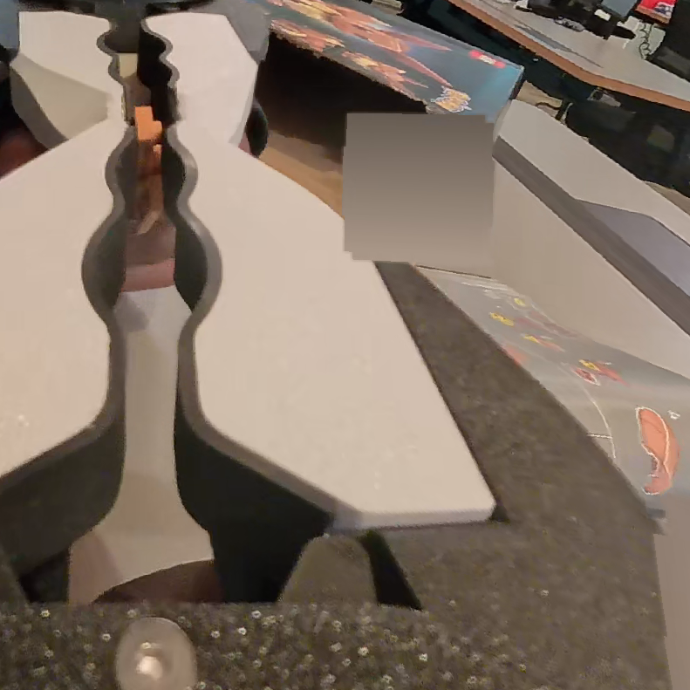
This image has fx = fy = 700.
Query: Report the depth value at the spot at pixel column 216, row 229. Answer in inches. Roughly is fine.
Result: Roughly 4 inches.
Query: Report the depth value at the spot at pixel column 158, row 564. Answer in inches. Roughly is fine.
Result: Roughly 8 inches.
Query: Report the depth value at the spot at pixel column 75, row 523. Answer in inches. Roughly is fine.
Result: Roughly 3 inches.
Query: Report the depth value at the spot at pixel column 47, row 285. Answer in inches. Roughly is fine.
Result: Roughly 3 inches.
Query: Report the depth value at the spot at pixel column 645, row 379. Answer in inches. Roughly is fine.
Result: Roughly 14 inches.
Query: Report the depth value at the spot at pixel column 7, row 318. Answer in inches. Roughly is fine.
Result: Roughly 3 inches.
